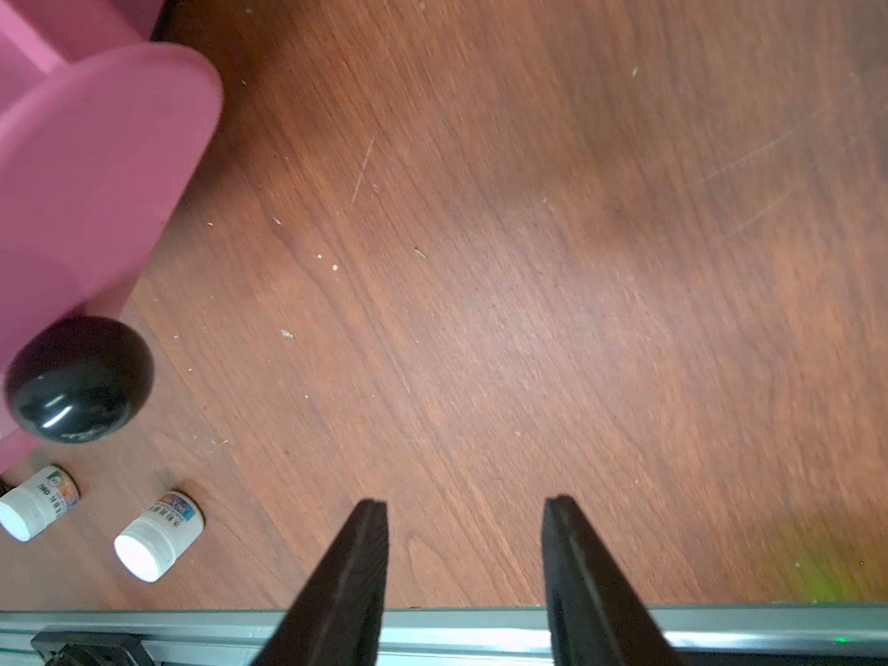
How far must the end effector travel sideways and vertically to aim directly at the white-topped paint can near <154, 540> in centimeters? Positive means right and up.

[-18.7, -15.9]

Depth of the white-topped paint can near <154, 540> from the viewer in centimeters?

26.1

